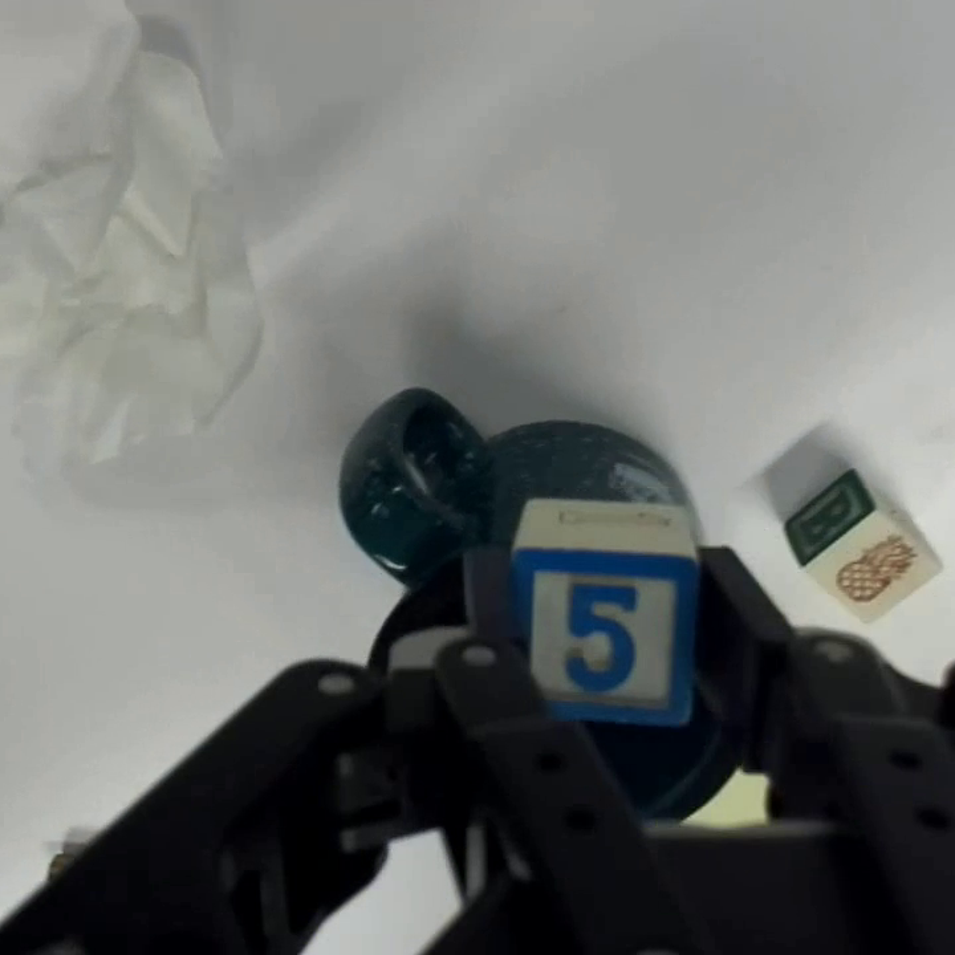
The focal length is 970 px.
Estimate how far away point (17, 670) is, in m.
0.404
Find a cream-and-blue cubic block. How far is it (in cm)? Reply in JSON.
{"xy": [604, 552], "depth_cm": 15.3}
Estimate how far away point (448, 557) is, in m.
0.256
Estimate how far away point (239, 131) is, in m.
0.295
